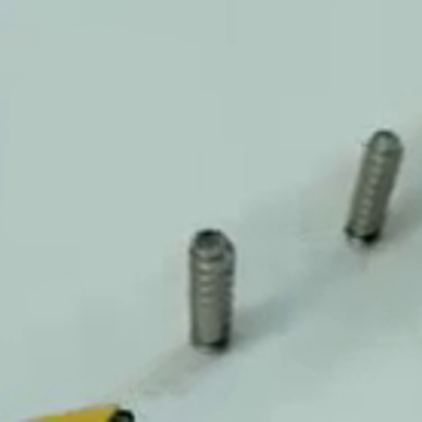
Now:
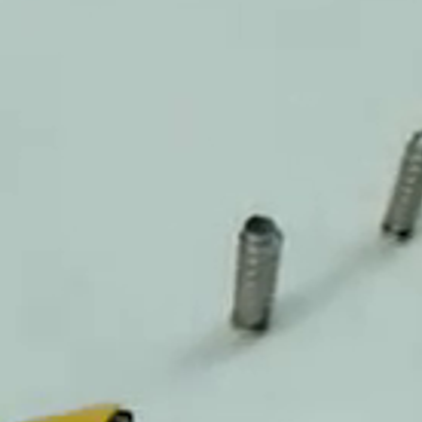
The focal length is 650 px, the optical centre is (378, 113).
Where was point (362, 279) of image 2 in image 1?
[326, 288]
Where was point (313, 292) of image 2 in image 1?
[275, 304]
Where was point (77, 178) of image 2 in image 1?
[31, 193]
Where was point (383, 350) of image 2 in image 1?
[352, 361]
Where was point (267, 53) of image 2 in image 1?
[224, 53]
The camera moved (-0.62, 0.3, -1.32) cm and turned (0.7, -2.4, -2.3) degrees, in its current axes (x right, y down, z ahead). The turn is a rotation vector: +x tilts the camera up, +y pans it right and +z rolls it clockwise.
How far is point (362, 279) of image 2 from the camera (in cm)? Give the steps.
In image 1: (326, 288)
Lens distortion: too large to triangulate
Depth ≈ 28.3 cm
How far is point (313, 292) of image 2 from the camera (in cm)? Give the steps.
In image 1: (275, 304)
Lens distortion: too large to triangulate
Depth ≈ 27.1 cm
